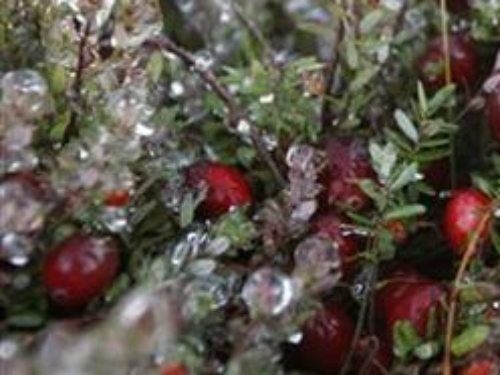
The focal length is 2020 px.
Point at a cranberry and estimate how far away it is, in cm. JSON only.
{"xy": [81, 269], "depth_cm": 40.6}
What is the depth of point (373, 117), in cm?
47.5
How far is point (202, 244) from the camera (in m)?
0.427
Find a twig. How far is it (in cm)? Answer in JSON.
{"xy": [224, 99], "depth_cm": 46.5}
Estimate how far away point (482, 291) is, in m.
0.416
